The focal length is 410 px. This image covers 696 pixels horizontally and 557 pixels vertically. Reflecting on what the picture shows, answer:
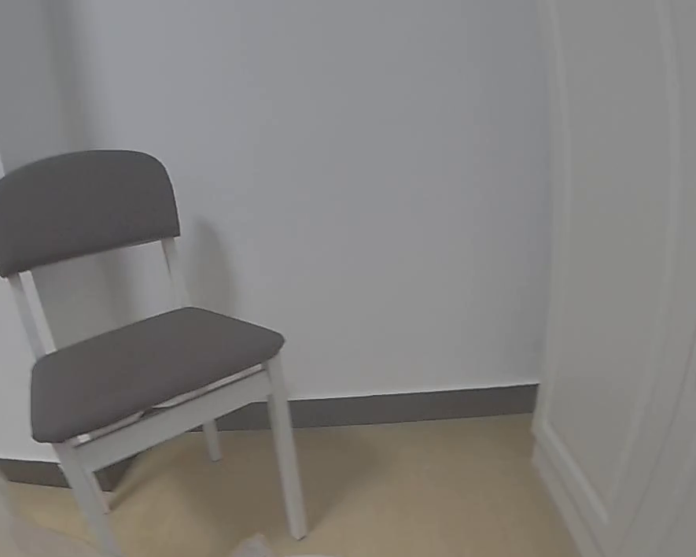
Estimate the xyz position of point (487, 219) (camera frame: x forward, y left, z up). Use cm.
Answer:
(98.9, -33.3, 14.5)

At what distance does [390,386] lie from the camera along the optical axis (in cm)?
108.2

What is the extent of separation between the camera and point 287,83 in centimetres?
90.9

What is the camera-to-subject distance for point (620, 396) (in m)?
0.56

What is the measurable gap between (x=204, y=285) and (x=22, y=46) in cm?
74.7

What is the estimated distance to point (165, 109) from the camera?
0.91m

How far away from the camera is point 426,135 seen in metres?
0.94

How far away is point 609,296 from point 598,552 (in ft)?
1.39

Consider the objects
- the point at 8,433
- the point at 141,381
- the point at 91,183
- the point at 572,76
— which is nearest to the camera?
the point at 141,381

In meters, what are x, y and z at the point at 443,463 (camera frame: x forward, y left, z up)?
(0.922, -0.245, -0.433)

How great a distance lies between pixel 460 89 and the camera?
36.15 inches

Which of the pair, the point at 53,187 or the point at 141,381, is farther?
the point at 53,187

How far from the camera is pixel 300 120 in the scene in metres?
0.93

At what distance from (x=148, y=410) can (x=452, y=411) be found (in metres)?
0.86

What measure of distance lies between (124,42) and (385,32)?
60.9 cm

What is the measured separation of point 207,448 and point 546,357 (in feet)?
2.91

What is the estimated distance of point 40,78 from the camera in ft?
2.59

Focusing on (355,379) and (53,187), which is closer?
(53,187)

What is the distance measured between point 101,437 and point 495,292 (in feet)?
3.03

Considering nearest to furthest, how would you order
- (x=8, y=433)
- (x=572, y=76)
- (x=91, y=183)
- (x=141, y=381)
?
(x=141, y=381)
(x=572, y=76)
(x=91, y=183)
(x=8, y=433)

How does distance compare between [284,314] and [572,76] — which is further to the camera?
[284,314]

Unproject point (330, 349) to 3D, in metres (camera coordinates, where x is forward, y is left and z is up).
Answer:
(1.057, 0.043, -0.184)

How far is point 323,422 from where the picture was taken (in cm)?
110.0
